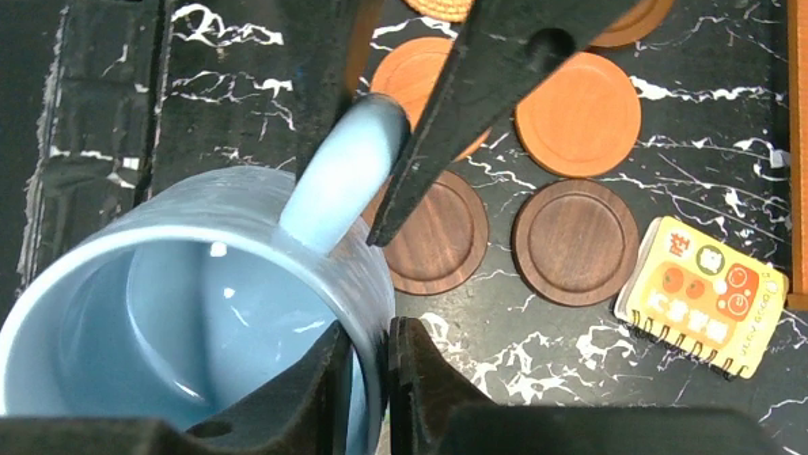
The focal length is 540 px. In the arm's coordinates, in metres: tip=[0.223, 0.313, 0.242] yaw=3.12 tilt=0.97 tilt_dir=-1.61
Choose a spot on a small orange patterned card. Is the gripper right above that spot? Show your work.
Small orange patterned card: at (700, 292)
Going straight down, the gripper lands at: (372, 327)
Offset right in the picture: about 0.229 m
Offset up in the picture: about 0.019 m
Picture right, in the arm's axes = (cos(yaw), sin(yaw)) = (cos(3.12), sin(3.12)) = (-1.000, 0.022)
Picture up, in the arm's axes = (-sin(yaw), cos(yaw)) = (-0.022, -1.000)
Move = offset right * picture right + offset up * picture up = 0.229 * (-1.000, 0.022) + 0.019 * (-0.022, -1.000) = (-0.229, -0.014) m
Target = tip + move = (0.223, 0.313) + (-0.229, -0.014) = (-0.006, 0.299) m
Length of the move = sqrt((-0.229)^2 + (-0.014)^2) = 0.229 m
Lined up (within 0.02 m)? 0.229 >= 0.02, so no
